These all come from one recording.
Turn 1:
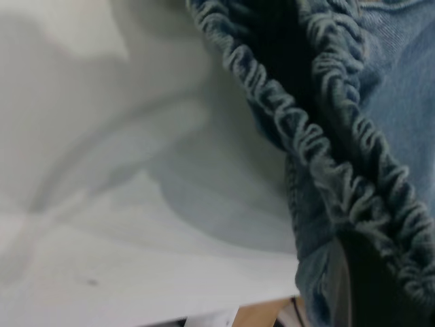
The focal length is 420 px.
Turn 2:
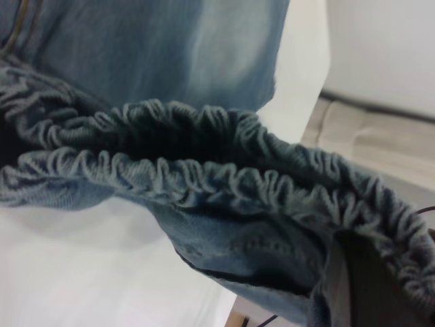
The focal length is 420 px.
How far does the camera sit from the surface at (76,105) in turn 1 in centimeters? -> 16.8 centimetres.
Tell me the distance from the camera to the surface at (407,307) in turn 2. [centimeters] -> 9.1 centimetres.
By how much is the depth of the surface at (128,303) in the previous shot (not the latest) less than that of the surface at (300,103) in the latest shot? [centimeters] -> 54.9 centimetres.
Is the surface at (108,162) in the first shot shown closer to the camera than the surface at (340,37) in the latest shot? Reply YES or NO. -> YES.
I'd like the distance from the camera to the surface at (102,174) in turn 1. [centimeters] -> 18.9 centimetres.
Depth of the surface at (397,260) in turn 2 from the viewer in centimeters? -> 10.9 centimetres.
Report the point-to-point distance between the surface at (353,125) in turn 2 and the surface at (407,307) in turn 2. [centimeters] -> 123.0 centimetres.
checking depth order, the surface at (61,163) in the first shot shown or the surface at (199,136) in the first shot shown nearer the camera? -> The surface at (61,163) in the first shot shown.
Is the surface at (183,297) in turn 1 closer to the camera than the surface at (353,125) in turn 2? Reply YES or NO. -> YES.
